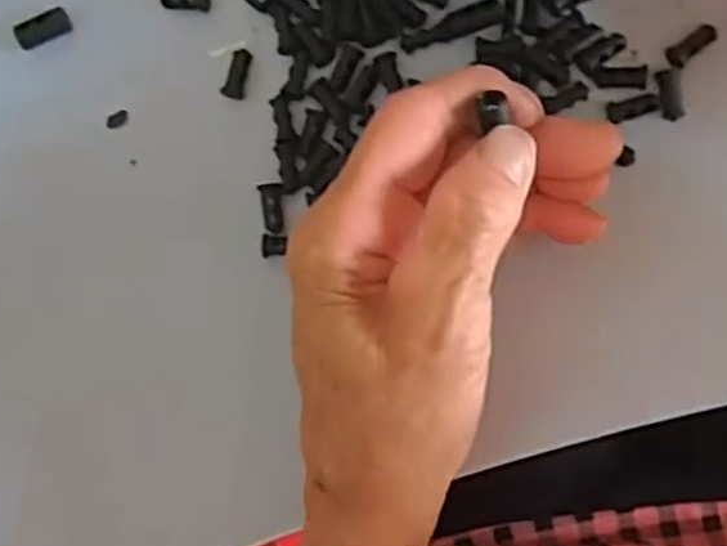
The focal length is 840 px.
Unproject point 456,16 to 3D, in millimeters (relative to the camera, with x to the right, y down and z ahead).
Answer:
(31, -85, 276)

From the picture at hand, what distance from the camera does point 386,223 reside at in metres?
0.221

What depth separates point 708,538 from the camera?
0.382 meters

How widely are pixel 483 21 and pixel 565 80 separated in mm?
34

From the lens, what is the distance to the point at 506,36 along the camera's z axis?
277 millimetres

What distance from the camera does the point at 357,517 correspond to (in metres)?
0.224

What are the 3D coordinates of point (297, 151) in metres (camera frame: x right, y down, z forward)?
(-0.022, -0.041, 0.284)

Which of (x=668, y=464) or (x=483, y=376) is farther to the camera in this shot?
(x=668, y=464)

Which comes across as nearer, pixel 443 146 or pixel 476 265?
pixel 476 265

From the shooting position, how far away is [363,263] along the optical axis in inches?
8.57

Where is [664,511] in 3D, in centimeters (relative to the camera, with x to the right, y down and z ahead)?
(14.3, 11.3, 39.2)

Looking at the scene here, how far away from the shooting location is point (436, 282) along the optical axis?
0.205 meters

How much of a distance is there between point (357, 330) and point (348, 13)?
0.123 meters

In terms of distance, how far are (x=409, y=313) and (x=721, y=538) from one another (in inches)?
10.18

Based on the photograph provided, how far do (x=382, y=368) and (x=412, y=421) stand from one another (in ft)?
0.049

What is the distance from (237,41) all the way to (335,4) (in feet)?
0.119

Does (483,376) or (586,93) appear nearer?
(483,376)

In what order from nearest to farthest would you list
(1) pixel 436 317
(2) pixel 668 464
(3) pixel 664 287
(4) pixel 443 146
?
1. (1) pixel 436 317
2. (4) pixel 443 146
3. (3) pixel 664 287
4. (2) pixel 668 464

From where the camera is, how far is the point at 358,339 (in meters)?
0.211

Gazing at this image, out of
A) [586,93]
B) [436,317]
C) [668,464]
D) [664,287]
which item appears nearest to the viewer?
[436,317]

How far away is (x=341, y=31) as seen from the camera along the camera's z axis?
0.282m

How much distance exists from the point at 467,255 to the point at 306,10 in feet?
0.405

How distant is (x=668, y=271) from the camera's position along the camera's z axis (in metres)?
0.323
